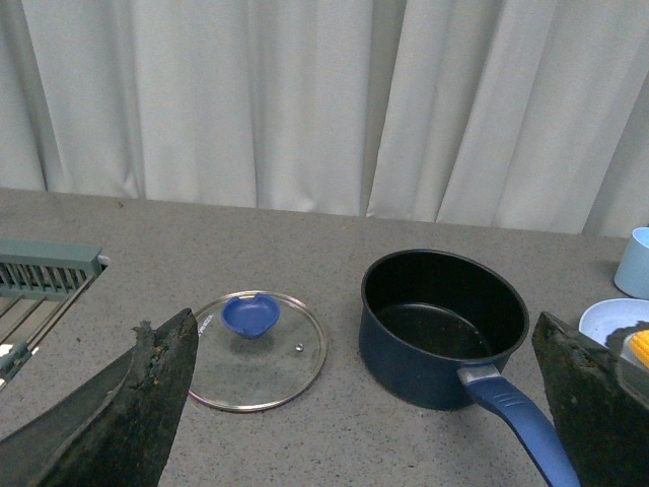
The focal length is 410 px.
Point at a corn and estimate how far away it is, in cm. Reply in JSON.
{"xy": [639, 344], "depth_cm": 45.6}
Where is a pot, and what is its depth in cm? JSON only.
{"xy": [444, 322], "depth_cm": 50.4}
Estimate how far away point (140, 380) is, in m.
0.072
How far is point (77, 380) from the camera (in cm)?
41.0
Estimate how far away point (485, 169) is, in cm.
65.5
